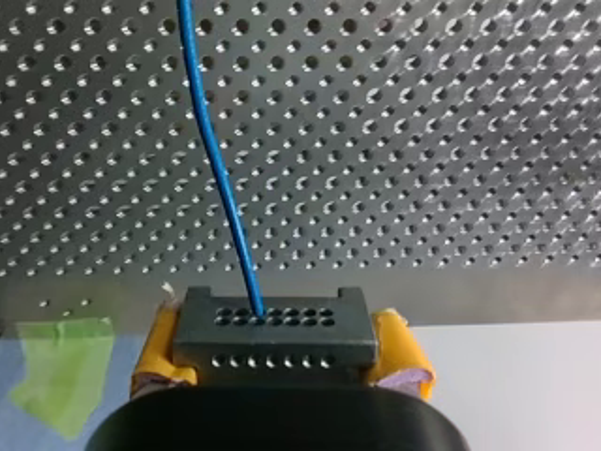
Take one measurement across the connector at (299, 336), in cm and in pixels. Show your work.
Real size ≈ 4.1 cm
Opposite edges: (173, 336), (372, 336)
Size in the image = 372 - 173 = 199 px
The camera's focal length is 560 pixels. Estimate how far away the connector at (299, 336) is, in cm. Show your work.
Distance = focal length * real size / size in the image = 560 * 4.1 / 199 = 11.5 cm
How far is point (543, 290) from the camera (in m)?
0.450
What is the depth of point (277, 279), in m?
0.426
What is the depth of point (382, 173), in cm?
37.6
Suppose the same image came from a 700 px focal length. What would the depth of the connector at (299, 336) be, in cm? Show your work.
Distance = focal length * real size / size in the image = 700 * 4.1 / 199 = 14.4 cm
